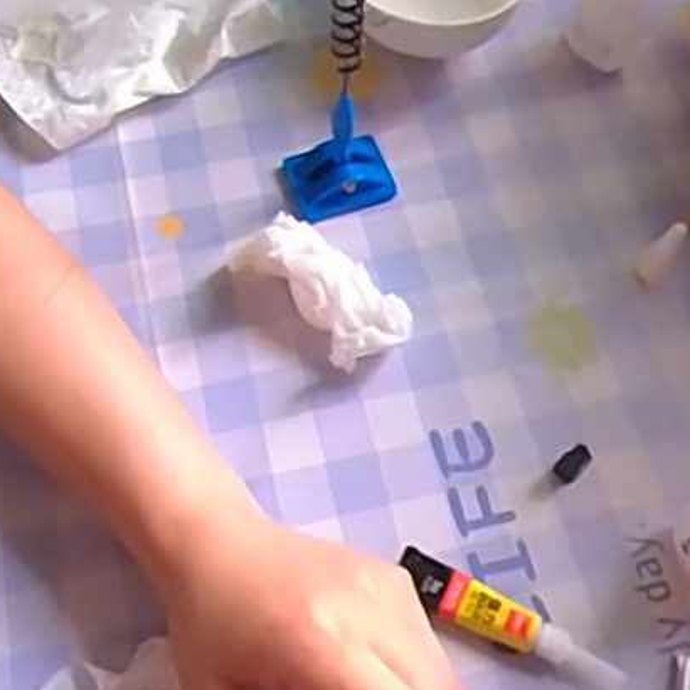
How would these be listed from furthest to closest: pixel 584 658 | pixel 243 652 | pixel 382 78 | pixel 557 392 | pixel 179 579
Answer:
pixel 382 78 → pixel 557 392 → pixel 584 658 → pixel 179 579 → pixel 243 652

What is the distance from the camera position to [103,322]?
1.200ft

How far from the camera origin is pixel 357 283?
39.5 centimetres

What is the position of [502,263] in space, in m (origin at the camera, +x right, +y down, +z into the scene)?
(0.068, -0.036, 0.427)

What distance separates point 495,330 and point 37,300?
0.610 ft

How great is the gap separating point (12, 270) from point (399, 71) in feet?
0.695

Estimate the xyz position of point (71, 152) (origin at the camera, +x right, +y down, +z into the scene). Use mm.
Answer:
(-125, -88, 439)

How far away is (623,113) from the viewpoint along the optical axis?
1.515 feet

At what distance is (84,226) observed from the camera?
42.5cm

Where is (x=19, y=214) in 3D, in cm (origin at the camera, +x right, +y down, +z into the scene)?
(-12.7, -5.1, 37.6)

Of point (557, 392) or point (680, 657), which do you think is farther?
point (557, 392)

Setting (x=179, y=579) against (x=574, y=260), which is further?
(x=574, y=260)

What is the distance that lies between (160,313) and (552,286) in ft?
0.549

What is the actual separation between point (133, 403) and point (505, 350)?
15.7 cm

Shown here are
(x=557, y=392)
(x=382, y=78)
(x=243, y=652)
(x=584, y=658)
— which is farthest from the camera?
(x=382, y=78)

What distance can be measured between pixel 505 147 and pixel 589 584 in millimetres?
198

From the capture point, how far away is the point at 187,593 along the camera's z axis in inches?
12.28

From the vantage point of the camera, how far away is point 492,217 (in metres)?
0.433

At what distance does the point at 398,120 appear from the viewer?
1.516 ft

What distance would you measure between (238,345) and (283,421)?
0.128 ft

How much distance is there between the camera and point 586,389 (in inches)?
15.85

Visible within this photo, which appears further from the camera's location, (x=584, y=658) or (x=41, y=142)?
(x=41, y=142)

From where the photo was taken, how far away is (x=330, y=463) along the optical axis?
38.5 cm
